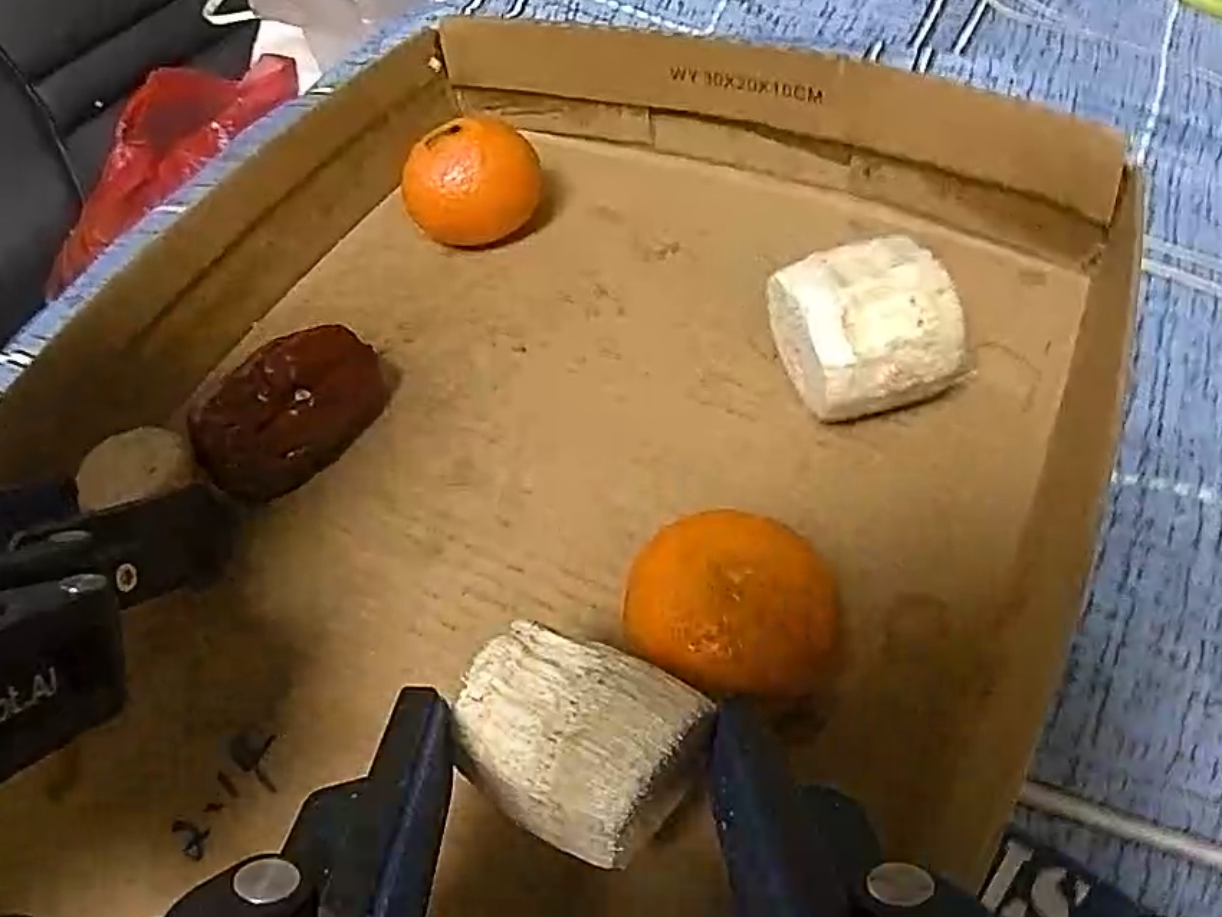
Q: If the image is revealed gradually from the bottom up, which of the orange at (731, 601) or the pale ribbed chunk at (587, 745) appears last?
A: the orange
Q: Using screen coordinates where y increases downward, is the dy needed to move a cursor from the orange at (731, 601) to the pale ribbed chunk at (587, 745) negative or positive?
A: positive
